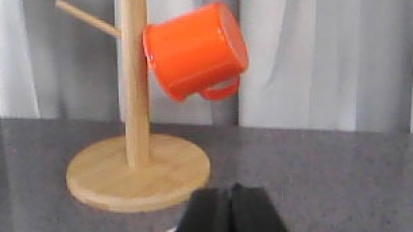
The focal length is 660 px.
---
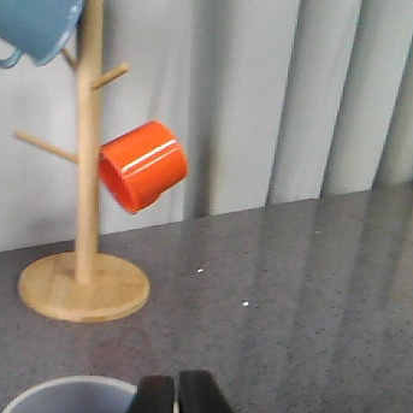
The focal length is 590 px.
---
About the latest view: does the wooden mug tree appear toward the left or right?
left
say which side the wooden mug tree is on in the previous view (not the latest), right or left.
left
